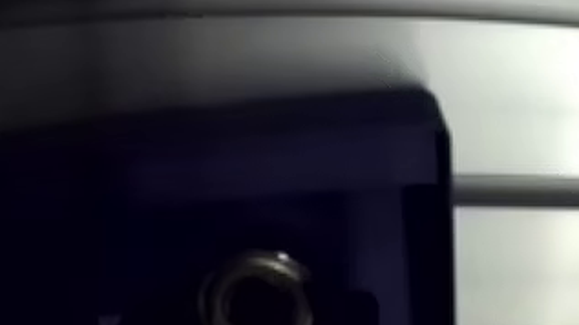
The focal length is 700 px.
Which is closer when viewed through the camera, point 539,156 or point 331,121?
point 331,121

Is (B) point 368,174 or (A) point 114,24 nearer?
(B) point 368,174

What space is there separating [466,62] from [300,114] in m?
0.044

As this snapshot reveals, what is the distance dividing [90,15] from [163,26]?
22 millimetres

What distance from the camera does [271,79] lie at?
0.573 ft

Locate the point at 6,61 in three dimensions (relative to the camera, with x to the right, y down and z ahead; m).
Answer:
(-0.077, -0.029, 0.179)

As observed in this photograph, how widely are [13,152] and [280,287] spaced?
0.077 m

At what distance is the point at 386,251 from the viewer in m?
0.181

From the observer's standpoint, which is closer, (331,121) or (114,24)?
(331,121)

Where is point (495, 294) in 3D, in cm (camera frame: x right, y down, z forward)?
(5.8, 3.7, 19.1)

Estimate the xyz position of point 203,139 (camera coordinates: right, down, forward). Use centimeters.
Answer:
(-1.9, -0.5, 15.3)

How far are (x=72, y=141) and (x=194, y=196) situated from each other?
0.038 meters

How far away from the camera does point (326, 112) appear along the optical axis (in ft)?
0.528

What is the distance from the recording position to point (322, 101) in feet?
0.551

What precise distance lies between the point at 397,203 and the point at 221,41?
60 mm

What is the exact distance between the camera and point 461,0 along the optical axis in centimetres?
16.7

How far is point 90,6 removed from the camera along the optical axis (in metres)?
0.176

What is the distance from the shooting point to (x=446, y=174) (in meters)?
0.146

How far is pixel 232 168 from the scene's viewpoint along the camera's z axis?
0.498 ft

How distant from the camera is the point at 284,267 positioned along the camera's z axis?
0.568 feet

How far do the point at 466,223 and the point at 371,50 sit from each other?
0.054 meters
